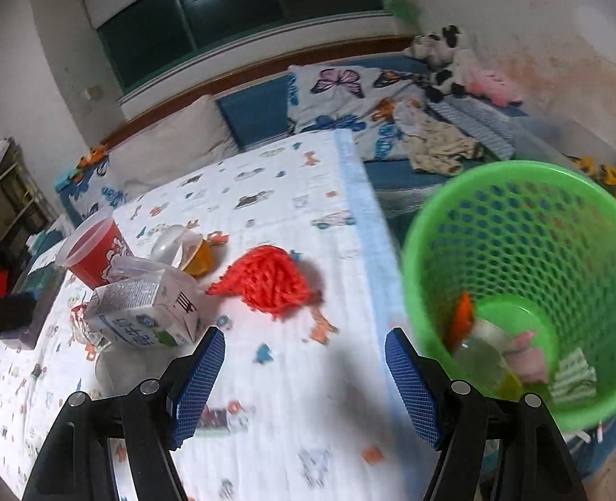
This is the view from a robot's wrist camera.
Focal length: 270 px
1. Estimate the true distance between the point at <143, 281> and the point at <176, 97>. [cm] Number only.
149.7
2. Estimate the true distance between the point at <341, 483> and the point at <145, 68>. [cm] Number only.
237.9
3. Estimate the true distance between the point at <382, 202> and the point at <157, 158>. [cm] Number only.
93.3
4. Find the distance between the point at <145, 68> and the camera. [cm] Number only.
145.5
5. I want to know how far the point at <157, 158> is from the camera. [cm] Number only.
101.3
6. is the point at <341, 483> nearer to camera compared to the point at <143, 281>
yep
7. What distance is the point at <176, 97> from the camera at, in cm? Number only.
124.7
